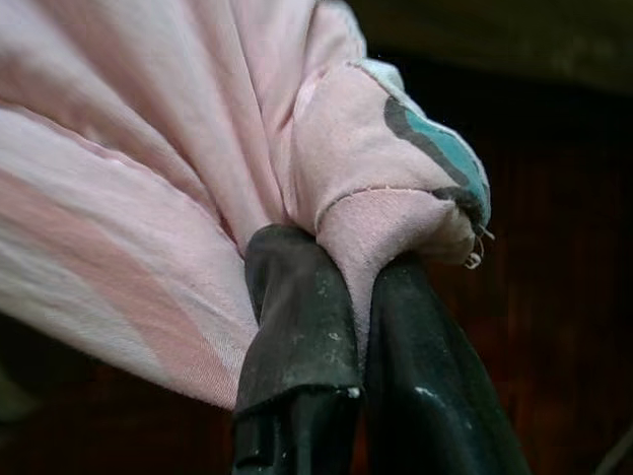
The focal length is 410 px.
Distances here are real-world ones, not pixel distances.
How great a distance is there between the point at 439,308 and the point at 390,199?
19mm

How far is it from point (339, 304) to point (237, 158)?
5.8 cm

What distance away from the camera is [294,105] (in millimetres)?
104

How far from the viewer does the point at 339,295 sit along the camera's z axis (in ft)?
0.20

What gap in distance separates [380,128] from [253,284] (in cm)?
4.0

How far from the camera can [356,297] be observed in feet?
0.21

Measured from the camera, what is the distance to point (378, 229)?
66 mm

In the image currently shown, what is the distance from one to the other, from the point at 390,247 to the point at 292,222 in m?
0.03

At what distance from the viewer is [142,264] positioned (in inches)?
3.66

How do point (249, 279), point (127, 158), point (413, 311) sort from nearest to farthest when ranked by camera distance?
1. point (413, 311)
2. point (249, 279)
3. point (127, 158)

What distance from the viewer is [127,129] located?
10.2 centimetres

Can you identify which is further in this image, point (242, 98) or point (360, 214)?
point (242, 98)

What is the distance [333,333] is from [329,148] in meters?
0.04

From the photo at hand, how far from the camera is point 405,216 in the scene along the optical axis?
0.217 ft

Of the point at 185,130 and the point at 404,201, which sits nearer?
the point at 404,201

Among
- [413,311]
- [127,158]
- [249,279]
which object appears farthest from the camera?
[127,158]

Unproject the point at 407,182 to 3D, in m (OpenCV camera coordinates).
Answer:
(0.015, -0.009, 0.067)

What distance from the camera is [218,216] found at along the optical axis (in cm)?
10.6

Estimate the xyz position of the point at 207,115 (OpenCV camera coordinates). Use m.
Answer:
(-0.028, -0.031, 0.102)

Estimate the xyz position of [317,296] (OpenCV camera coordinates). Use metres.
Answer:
(0.000, 0.009, 0.061)

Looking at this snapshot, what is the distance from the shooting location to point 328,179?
0.08m

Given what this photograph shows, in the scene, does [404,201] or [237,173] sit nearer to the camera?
[404,201]

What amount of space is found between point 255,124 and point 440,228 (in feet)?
0.19
